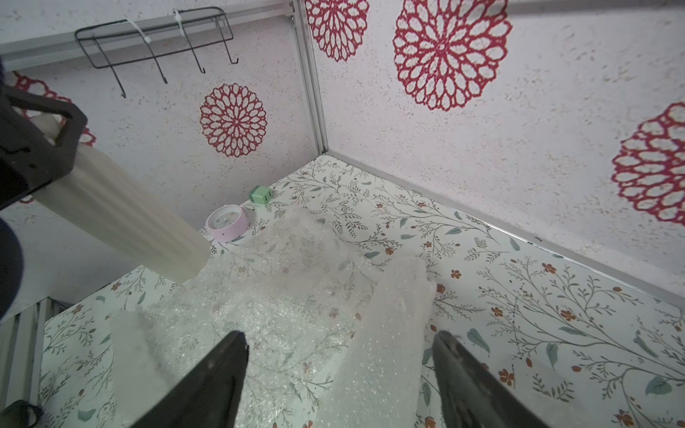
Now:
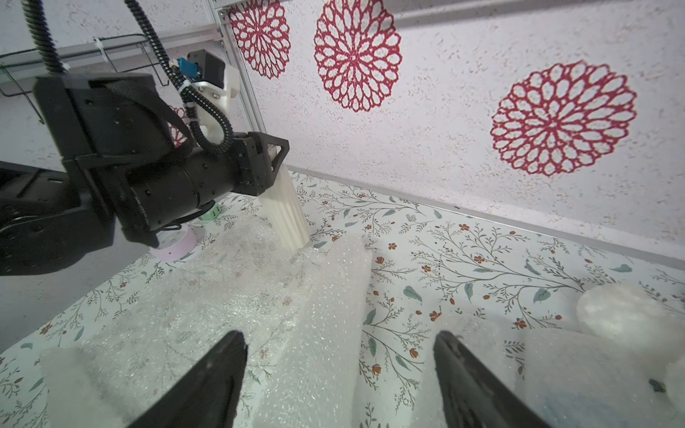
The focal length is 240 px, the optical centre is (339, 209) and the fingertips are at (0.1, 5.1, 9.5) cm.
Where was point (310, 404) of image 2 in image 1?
out of view
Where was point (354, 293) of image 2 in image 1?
[411, 323]
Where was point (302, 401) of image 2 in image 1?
out of view
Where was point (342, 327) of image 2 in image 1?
[397, 361]
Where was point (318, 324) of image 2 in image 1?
[369, 350]
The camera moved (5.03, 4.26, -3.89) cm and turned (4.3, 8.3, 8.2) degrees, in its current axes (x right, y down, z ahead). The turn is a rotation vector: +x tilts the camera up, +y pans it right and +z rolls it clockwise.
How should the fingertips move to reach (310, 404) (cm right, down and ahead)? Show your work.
Same point in image 1: out of view, so can't triangulate
Depth by eye ≈ 22.9 cm
Right of the camera ≈ -2.8 cm
Down from the camera ≈ 17.4 cm
From the fingertips = (right, down, depth) − fingertips = (-2.8, 17.4, 22.9) − (0.1, 5.1, 9.5) = (-2.9, 12.3, 13.4) cm
Between the fingers? no
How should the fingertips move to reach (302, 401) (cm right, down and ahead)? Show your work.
Same point in image 1: out of view, so can't triangulate
Depth by eye ≈ 23.1 cm
Right of the camera ≈ -3.6 cm
Down from the camera ≈ 17.3 cm
From the fingertips = (right, down, depth) − fingertips = (-3.6, 17.3, 23.1) − (0.1, 5.1, 9.5) = (-3.7, 12.2, 13.6) cm
Between the fingers? no
